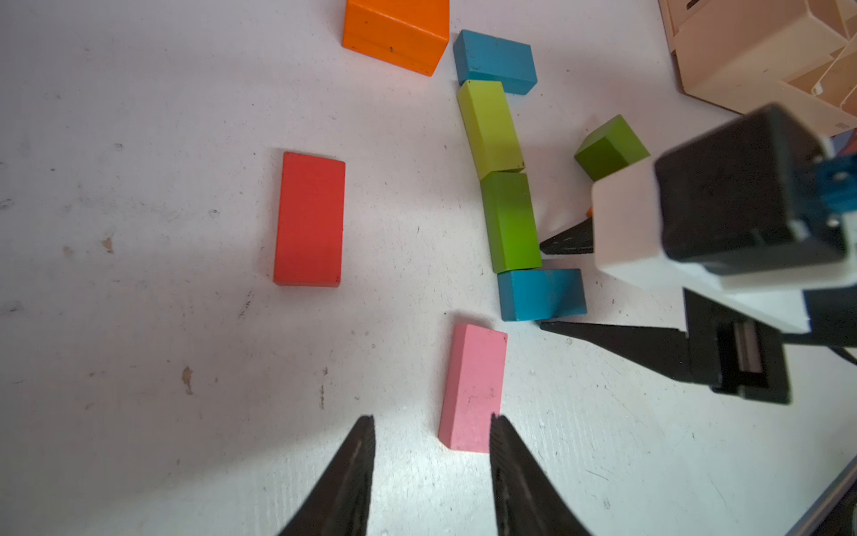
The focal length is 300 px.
[request] how far to strafe and how far to raise or lower to aim at the blue block located at <489, 58>
Give it in cm.
[reply] 4 right, 11 up
[request] Operator question: how far should I jog the arm left/right and up/down to center on the orange block located at <394, 30>? Give it in cm.
[reply] 2 left, 12 up
[request] left or right of the jaws: the green block located at <483, 105>
[reply] right
[request] how far is the pink block located at <477, 360> away from the gripper tips
Give it in cm. Number only.
[reply] 7
[request] Relative to the claw's center line in the wrist camera, how far up or down is the green block located at <483, 105>? Give it in cm.
[reply] 9 up
[request] Report the depth value at the orange block located at <394, 30>. Give it in cm. Number only.
[reply] 17
